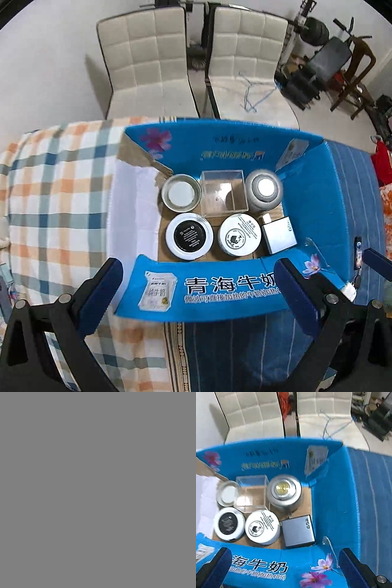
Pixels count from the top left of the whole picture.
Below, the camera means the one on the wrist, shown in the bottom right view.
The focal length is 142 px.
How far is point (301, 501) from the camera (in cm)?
30.7
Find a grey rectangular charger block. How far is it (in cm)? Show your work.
Position in the image: (298, 531)
Opposite edges: (283, 534), (313, 529)
Apparent size = √((313 − 283)² + (534 − 529)²) = 30 px
Real size ≈ 5.6 cm
Depth = focal length × real size ÷ apparent size = 142 × 5.6 ÷ 30 = 26.5 cm
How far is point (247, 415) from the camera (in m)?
0.801
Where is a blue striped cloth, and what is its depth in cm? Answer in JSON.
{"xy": [389, 496], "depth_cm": 29.1}
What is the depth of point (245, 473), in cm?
31.3
